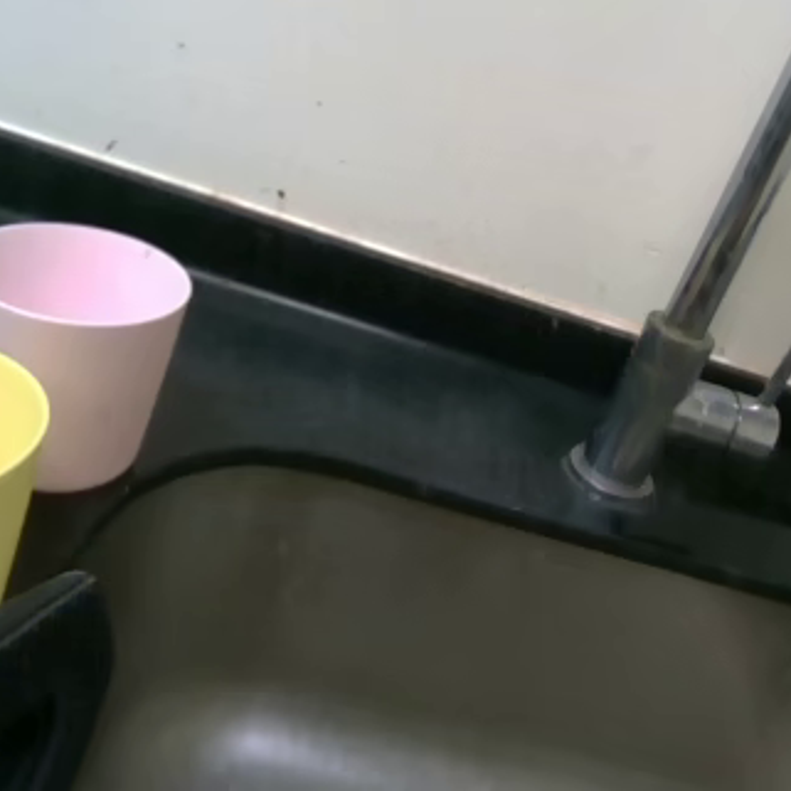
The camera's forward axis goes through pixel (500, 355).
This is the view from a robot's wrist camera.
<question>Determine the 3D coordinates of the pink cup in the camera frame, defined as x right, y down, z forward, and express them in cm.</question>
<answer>(-17.4, -2.5, 32.8)</answer>
